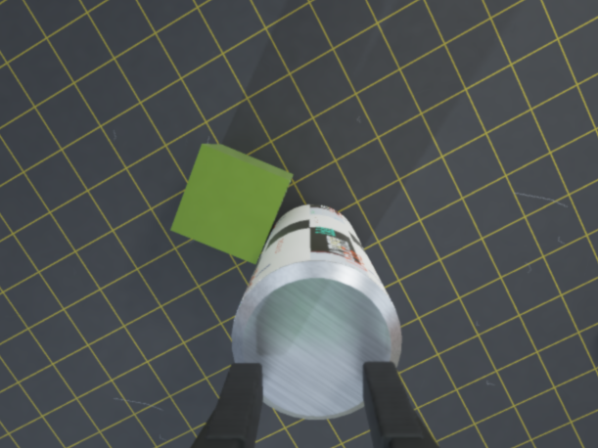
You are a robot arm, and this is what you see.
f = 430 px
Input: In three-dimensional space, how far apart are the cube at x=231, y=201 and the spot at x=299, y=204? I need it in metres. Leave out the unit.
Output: 0.056
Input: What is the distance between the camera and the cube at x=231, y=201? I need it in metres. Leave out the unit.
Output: 0.212
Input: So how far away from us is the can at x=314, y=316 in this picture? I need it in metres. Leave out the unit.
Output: 0.128
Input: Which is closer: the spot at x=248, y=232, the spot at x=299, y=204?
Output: spot at x=248, y=232
